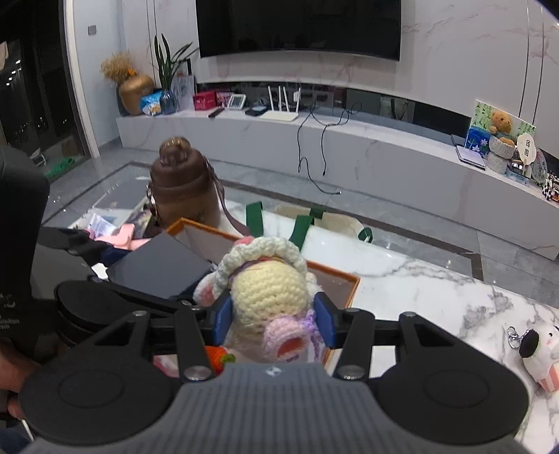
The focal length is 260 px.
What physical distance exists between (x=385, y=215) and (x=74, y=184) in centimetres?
221.8

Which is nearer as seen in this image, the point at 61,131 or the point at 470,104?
the point at 470,104

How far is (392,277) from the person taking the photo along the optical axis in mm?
369

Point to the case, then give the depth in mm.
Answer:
[161,267], 199 mm

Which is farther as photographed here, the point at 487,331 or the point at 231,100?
the point at 231,100

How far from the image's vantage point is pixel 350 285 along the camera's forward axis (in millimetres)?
230

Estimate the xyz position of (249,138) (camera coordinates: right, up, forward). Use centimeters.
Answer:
(-14.7, 55.2, 140.3)

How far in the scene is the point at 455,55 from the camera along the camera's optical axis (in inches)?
31.48

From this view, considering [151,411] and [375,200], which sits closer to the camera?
[151,411]

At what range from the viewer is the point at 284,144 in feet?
4.355

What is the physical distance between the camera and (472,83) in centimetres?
84.1

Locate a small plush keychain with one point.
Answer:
(542, 353)

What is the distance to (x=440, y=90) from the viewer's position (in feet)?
3.176

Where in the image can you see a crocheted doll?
(267, 293)

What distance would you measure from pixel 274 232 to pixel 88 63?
8.040 feet

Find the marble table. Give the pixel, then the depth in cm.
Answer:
(437, 290), 34.0 cm

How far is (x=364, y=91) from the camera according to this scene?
3.944 ft

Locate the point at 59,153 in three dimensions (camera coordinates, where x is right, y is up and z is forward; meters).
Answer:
(-2.453, 0.936, 2.115)

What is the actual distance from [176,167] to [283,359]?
0.327m

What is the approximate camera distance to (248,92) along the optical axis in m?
1.486

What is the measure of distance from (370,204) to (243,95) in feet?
3.415
